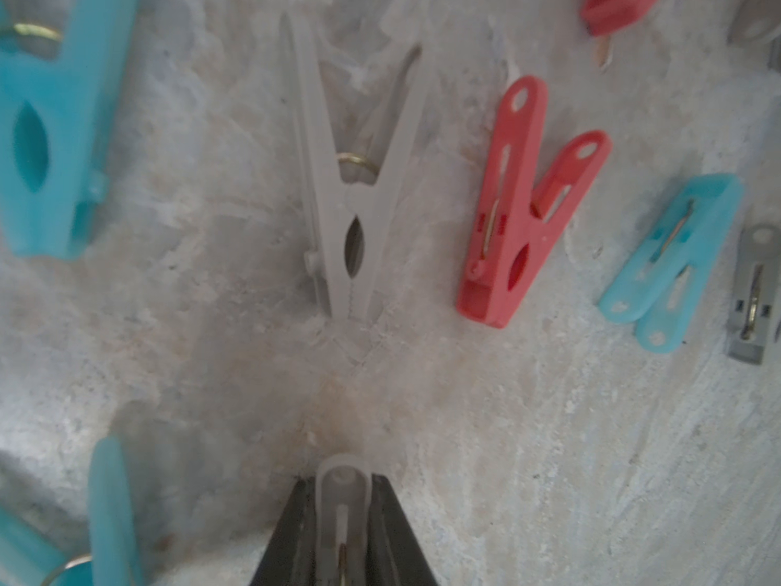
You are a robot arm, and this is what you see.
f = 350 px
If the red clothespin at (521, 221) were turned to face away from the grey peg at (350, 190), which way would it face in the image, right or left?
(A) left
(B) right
B
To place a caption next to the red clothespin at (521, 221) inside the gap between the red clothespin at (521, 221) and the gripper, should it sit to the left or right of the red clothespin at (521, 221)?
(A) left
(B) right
A
